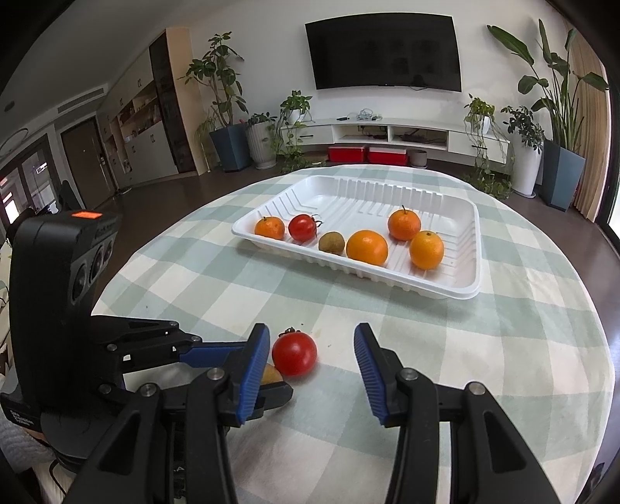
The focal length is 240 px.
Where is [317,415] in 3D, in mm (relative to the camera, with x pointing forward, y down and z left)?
(136, 96, -5)

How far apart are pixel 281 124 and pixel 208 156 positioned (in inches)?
50.47

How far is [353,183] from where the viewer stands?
1.204 ft

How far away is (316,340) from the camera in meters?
0.183

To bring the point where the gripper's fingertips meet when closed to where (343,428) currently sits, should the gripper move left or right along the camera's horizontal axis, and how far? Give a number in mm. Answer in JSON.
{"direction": "right", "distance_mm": 20}

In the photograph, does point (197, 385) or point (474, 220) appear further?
point (474, 220)

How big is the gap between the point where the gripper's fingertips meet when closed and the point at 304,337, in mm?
25

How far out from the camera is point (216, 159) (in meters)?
2.760

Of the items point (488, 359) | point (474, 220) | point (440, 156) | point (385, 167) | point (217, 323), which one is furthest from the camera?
point (440, 156)

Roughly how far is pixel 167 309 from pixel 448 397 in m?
0.263

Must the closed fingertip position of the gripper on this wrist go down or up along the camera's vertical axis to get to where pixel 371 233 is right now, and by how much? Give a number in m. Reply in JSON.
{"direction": "up", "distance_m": 0.071}

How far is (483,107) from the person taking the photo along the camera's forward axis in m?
1.115

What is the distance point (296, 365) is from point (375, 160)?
218.1cm

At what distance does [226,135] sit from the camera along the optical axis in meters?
2.199

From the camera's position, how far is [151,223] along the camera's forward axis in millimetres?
1893

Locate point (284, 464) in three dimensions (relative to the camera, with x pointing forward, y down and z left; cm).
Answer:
(11.1, 12.0, 1.6)

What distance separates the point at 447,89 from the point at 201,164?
3.019 m

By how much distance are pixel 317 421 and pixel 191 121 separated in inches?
134.41

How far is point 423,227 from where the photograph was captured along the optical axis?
29.0 centimetres

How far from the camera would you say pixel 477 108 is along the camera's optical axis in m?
1.156

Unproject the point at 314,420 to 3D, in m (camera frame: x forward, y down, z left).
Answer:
(0.133, 0.098, -0.002)

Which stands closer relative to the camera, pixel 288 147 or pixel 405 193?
pixel 405 193

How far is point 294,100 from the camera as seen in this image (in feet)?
6.091

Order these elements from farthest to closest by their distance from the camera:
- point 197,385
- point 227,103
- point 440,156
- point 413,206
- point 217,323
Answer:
1. point 227,103
2. point 440,156
3. point 413,206
4. point 217,323
5. point 197,385

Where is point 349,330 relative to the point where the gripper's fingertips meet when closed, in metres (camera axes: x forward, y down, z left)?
(0.057, 0.012, -0.030)

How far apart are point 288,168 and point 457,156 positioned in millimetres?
1606

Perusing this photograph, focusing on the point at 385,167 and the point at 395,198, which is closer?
the point at 395,198
